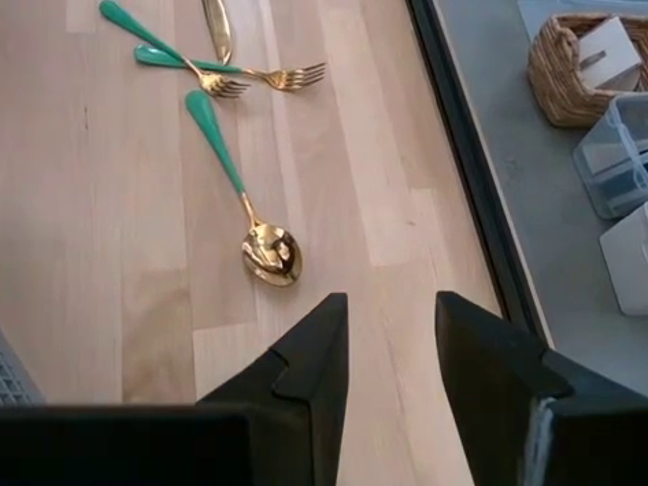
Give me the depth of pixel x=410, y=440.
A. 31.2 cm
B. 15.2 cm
A
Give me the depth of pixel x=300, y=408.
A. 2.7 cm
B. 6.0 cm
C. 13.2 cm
B
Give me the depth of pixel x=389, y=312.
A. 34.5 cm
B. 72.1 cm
A
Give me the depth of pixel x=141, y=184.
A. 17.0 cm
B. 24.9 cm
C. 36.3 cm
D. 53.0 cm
C
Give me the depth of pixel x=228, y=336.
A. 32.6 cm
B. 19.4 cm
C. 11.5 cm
A
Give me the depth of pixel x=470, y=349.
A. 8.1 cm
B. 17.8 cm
A
